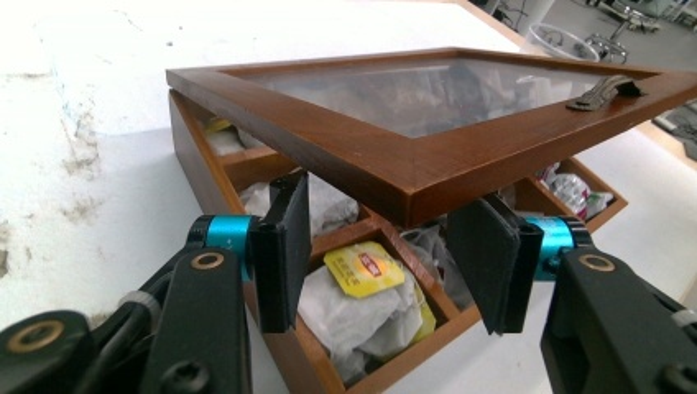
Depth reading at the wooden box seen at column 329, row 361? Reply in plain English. I'd say 13.1cm.
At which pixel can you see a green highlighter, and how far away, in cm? There isn't a green highlighter in this view.
